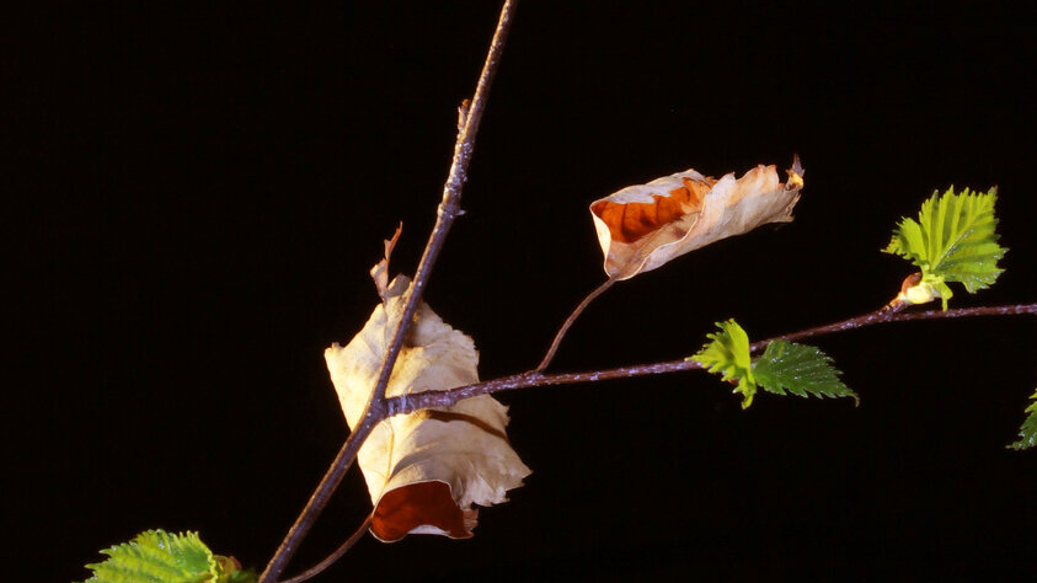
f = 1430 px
<question>I'm wondering whether the curled dry leaf at column 425, row 442 is less wide than 0.051 meters.</question>
<answer>yes</answer>
<question>Camera-to-thin branch at column 755, row 345 range?</question>
<answer>Roughly 0.233 meters.</answer>
<question>What's the physical length of the curled dry leaf at column 425, row 442?</question>
<answer>0.046 meters, roughly.</answer>
<question>What is the distance between the curled dry leaf at column 425, row 442 and the thin branch at column 755, row 345, measured point to point?</question>
<answer>Close to 0.062 meters.</answer>
